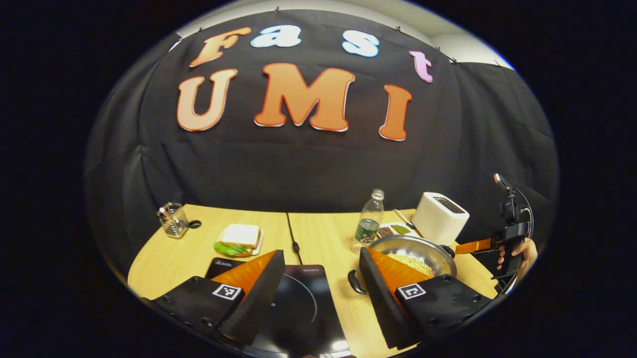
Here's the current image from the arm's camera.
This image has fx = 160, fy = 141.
The picture puts the spot at (302, 130) at a depth of 22.2 inches.
The picture puts the spot at (226, 213) at a depth of 23.0 inches.
The segment joining the spot at (226, 213) and the spot at (234, 241) has a length of 10.7 inches.
Measured in 3D, the distance from the spot at (273, 171) to the spot at (351, 79) is 20.5 inches.
The distance between the camera and the spot at (273, 171) comes out to 24.5 inches.
From the viewpoint of this photo, the spot at (301, 228) is 21.2 inches away.
From the camera's viewpoint, the closer of the spot at (234, 241) and the spot at (365, 84) is the spot at (234, 241).
From the viewpoint of this photo, the spot at (351, 79) is 19.0 inches away.
